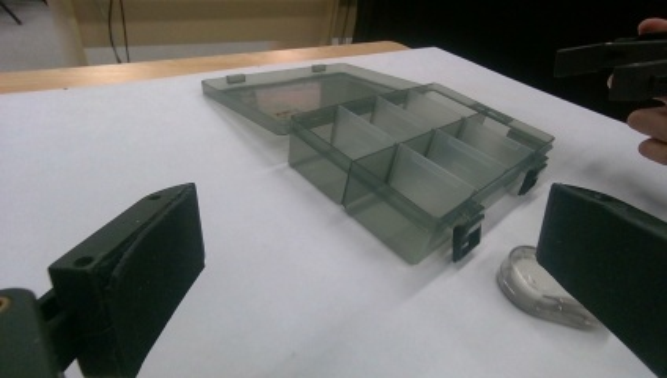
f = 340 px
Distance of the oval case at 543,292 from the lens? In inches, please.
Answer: Estimated at 7 in.
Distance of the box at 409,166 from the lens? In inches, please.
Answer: Estimated at 9 in.
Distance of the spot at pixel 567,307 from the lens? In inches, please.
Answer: Estimated at 7 in.
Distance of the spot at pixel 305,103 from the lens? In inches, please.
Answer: Estimated at 14 in.
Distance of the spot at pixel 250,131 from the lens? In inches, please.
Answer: Estimated at 12 in.
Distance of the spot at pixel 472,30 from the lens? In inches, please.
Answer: Estimated at 42 in.
